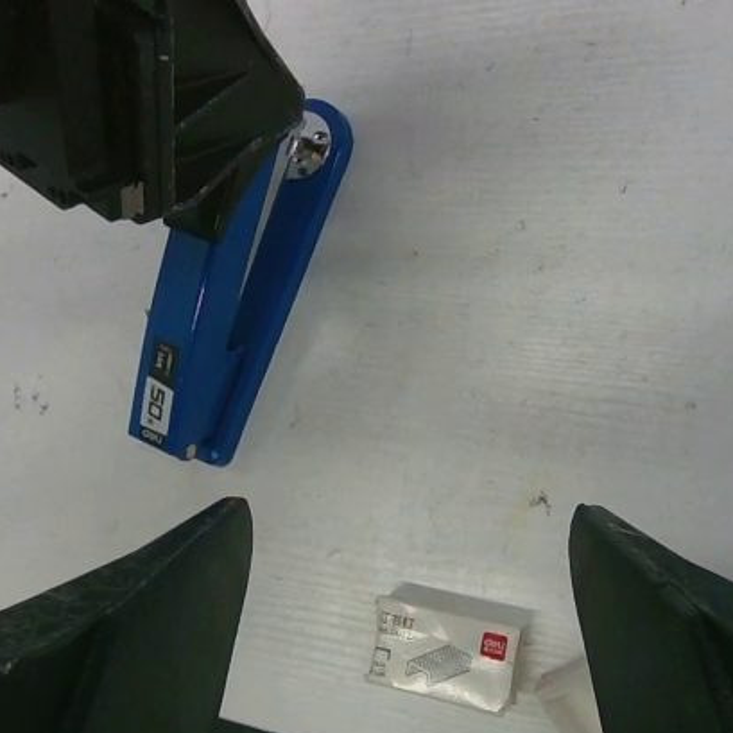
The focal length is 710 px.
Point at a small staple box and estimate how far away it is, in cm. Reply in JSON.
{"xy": [450, 649], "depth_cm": 24.0}
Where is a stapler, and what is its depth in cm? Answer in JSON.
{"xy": [221, 332], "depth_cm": 26.1}
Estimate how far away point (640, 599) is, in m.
0.103
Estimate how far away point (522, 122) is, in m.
0.262
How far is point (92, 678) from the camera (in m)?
0.077
